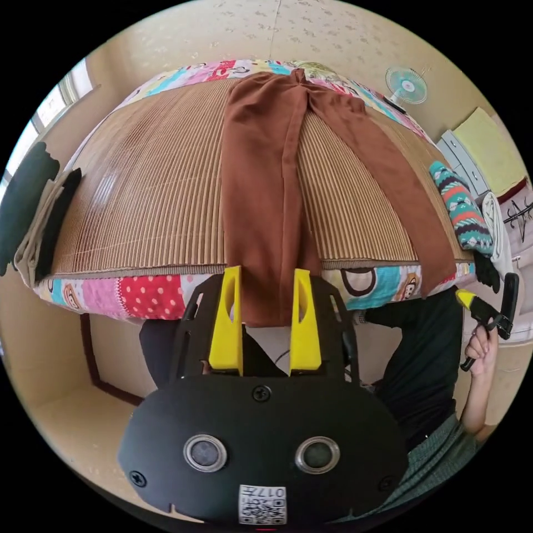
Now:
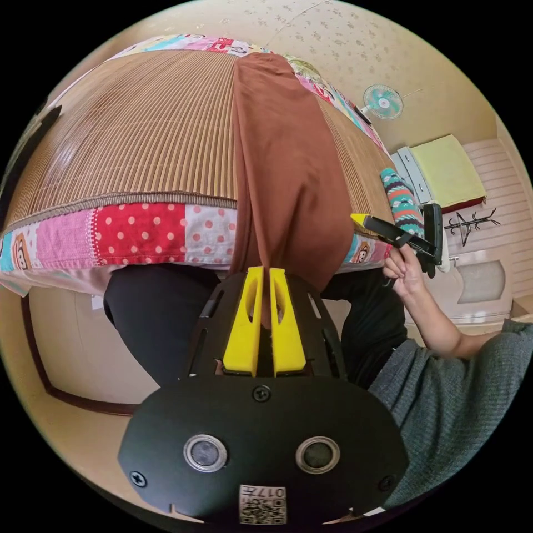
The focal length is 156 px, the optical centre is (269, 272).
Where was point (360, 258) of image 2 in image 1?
[406, 293]
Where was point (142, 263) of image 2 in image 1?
[159, 318]
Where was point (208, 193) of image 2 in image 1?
[199, 262]
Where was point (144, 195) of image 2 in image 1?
[148, 269]
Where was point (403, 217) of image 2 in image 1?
[462, 223]
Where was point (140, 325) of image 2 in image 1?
[159, 365]
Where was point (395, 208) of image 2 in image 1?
[452, 212]
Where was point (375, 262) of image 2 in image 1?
[429, 291]
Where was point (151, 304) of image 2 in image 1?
[167, 352]
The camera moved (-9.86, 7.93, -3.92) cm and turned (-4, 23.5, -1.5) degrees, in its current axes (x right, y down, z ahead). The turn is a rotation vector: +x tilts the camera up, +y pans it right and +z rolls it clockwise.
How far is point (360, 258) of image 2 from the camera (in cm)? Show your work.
Same point in image 1: (406, 293)
Lens distortion: too large to triangulate
Depth by eye ≈ 43.9 cm
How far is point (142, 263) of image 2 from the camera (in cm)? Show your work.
Same point in image 1: (159, 318)
Lens distortion: too large to triangulate
Depth by eye ≈ 18.4 cm
